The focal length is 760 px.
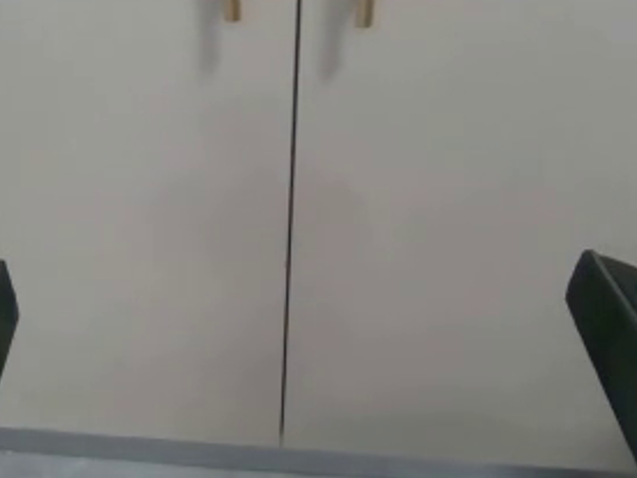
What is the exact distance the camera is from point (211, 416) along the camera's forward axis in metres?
0.733

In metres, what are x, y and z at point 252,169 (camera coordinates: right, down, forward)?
(-0.052, -0.052, 0.571)

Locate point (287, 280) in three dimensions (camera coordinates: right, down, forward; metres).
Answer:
(-0.028, 0.036, 0.633)

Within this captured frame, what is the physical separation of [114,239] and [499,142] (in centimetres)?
30.9

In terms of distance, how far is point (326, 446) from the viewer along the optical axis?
75.6 centimetres

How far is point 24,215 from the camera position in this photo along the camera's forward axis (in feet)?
1.949

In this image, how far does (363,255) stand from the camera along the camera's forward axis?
61.5cm

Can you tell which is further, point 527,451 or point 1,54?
point 527,451

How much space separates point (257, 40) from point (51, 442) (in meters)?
0.563

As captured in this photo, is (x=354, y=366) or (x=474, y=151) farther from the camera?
(x=354, y=366)

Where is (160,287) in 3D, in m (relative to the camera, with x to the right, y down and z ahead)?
(-0.138, 0.042, 0.636)

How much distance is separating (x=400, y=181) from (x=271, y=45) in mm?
141

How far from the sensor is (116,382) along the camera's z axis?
706 mm

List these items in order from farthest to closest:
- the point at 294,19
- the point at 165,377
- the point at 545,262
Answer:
the point at 165,377
the point at 545,262
the point at 294,19

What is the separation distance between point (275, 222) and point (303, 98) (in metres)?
0.108

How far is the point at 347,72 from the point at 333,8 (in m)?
0.045

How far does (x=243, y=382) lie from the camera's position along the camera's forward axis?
703 mm

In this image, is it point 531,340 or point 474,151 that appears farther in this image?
point 531,340

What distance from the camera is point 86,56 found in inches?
20.42

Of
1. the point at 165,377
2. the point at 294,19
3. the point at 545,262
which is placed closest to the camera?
the point at 294,19

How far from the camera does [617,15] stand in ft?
1.658

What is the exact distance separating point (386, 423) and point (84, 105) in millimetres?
415

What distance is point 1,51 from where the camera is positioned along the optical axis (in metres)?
0.516
